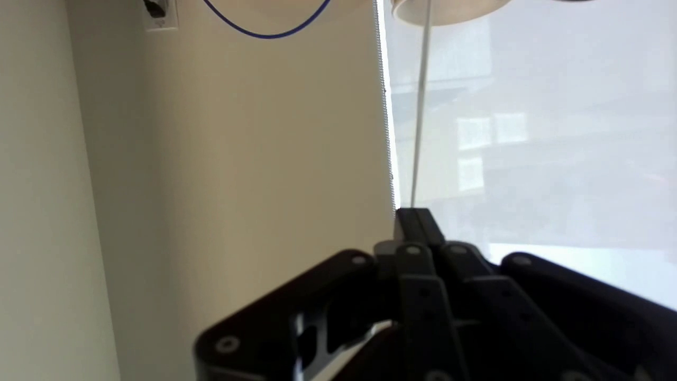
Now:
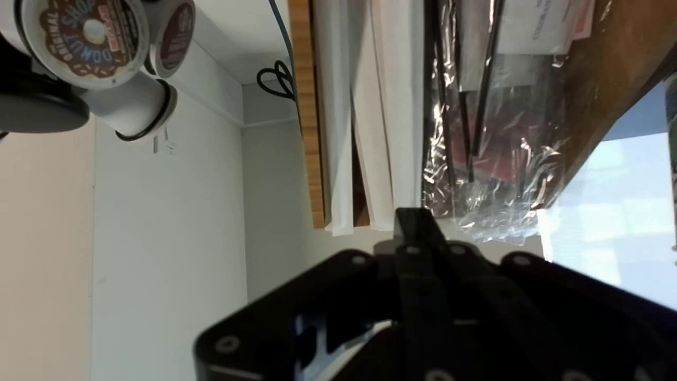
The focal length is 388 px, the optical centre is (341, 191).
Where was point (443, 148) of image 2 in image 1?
out of view
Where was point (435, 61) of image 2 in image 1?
out of view
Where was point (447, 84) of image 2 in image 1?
out of view
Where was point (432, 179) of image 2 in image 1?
out of view
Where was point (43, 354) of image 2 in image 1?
out of view
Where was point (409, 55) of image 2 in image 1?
out of view
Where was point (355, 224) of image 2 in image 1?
out of view
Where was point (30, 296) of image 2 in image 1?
out of view
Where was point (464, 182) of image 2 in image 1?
out of view
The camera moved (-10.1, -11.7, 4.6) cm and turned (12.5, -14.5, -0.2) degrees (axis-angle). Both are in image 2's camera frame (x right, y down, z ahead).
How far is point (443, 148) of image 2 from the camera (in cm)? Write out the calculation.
In image 1: out of view, so can't triangulate
Depth by eye ≈ 23.8 cm
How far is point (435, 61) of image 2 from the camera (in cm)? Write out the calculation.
In image 1: out of view, so can't triangulate
Depth by eye ≈ 21.4 cm
